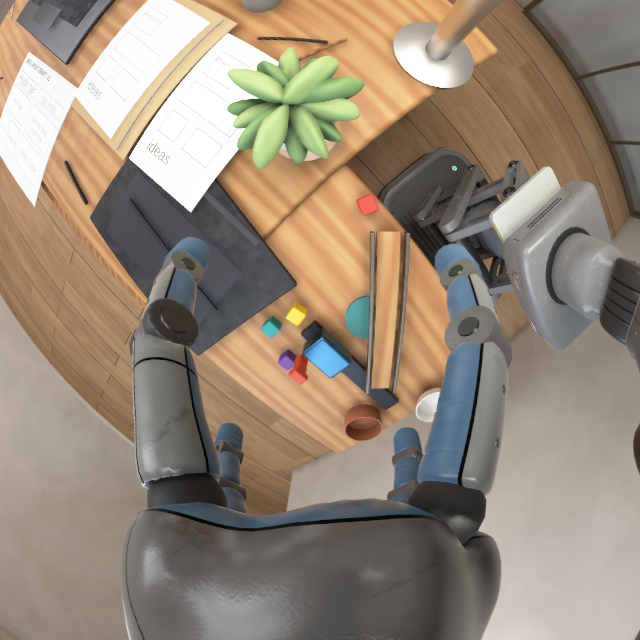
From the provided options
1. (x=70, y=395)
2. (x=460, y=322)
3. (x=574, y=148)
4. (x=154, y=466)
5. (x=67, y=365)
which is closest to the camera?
(x=154, y=466)

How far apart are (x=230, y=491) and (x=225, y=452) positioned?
30 millimetres

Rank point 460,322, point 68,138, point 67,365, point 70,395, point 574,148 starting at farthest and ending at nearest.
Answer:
1. point 70,395
2. point 67,365
3. point 574,148
4. point 68,138
5. point 460,322

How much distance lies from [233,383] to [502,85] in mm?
2398

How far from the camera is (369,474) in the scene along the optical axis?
1.553 metres

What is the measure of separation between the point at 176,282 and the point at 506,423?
153.1 centimetres

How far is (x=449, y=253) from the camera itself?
90 mm

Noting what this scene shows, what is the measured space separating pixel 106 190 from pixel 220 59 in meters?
0.424

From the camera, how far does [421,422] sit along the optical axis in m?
1.572

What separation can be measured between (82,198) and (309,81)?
70.6cm

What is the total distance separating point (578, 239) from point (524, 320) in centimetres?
140.7

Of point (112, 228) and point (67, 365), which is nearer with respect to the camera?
point (112, 228)

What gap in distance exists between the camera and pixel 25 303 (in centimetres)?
159.7

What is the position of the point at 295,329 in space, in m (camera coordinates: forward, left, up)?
(0.657, 0.059, -0.023)

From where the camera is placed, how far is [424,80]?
37.1cm

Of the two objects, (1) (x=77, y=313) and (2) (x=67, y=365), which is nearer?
(1) (x=77, y=313)

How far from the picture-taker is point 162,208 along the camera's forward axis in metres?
0.519

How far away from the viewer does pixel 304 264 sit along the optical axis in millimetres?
584

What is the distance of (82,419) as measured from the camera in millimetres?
2007

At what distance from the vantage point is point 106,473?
1878 mm

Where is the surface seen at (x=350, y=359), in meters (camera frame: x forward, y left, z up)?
(0.618, -0.070, -0.090)

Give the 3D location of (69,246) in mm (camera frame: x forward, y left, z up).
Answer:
(1333, 1801, 528)

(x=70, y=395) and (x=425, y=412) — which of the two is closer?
(x=425, y=412)
